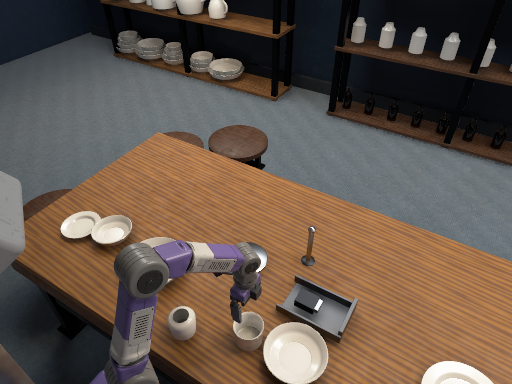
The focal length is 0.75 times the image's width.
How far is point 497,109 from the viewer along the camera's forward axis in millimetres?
3652

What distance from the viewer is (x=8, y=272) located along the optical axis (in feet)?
8.401

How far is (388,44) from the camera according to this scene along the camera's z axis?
348.4cm

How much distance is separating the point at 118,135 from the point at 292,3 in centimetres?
219.3

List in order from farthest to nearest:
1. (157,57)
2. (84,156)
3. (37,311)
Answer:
(157,57), (84,156), (37,311)

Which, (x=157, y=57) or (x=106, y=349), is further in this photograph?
(x=157, y=57)

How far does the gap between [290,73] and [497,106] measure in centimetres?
210.8

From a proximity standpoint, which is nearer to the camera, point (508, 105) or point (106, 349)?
point (106, 349)

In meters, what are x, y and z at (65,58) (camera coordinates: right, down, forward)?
(-2.618, -1.834, 5.318)

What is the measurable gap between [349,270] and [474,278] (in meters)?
0.509

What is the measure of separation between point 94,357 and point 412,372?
1.658 metres

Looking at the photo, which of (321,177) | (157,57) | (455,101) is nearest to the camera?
(321,177)

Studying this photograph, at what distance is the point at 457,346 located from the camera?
4.510 feet

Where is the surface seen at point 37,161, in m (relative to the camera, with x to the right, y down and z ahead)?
(-1.978, -0.276, 3.503)

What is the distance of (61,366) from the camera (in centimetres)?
208.4

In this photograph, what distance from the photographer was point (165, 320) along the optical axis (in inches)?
57.39

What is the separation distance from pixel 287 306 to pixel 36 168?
289.9 cm

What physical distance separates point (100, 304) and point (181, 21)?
3.750 meters

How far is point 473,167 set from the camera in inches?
133.96

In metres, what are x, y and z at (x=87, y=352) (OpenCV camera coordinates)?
(-0.933, 0.888, 2.142)

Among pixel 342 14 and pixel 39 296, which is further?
pixel 342 14

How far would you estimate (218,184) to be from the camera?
2065mm

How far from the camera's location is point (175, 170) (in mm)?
2160
